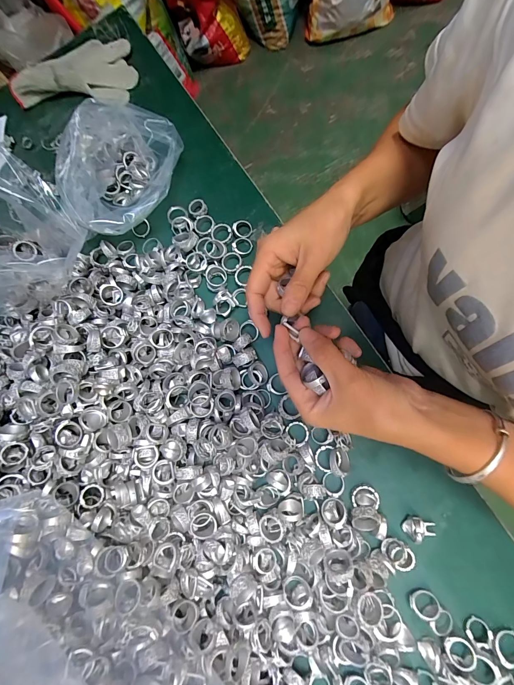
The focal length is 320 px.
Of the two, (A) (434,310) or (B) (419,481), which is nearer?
(A) (434,310)

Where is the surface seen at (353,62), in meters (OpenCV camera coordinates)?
(0.391, -1.130, 1.309)

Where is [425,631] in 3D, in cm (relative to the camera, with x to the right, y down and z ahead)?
(15.9, 27.3, 30.9)

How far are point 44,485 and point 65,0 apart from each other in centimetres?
153.0

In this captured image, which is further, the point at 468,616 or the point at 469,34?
the point at 468,616

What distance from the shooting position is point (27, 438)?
31.9cm

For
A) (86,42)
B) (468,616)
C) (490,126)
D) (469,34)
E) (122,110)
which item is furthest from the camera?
(86,42)

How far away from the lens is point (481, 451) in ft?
0.750

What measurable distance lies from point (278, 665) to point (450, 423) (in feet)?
0.912

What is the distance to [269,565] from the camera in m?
0.321

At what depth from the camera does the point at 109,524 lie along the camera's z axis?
318mm

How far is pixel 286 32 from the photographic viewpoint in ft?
4.562

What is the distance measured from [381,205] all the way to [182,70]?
5.043 ft

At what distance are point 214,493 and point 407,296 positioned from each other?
1.018 ft

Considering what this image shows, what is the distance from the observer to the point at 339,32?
1321 millimetres

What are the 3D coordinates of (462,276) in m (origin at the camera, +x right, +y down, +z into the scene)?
(0.139, -0.045, 0.221)

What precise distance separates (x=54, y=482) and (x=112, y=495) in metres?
0.057

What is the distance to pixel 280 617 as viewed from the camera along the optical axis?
299 millimetres

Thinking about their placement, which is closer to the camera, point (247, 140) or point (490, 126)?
point (490, 126)

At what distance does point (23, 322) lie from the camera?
40.0cm

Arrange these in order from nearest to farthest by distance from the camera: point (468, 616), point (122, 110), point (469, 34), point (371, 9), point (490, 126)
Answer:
point (490, 126)
point (469, 34)
point (468, 616)
point (122, 110)
point (371, 9)

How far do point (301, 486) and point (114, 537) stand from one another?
0.194m

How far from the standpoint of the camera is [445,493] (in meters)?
0.330
